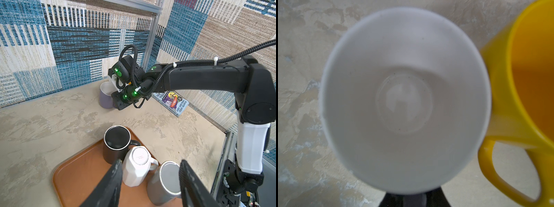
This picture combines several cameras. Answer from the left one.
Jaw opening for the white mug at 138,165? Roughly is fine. 0.07m.
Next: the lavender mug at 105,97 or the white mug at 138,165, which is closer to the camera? The white mug.
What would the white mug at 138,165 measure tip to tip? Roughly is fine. 0.12m.
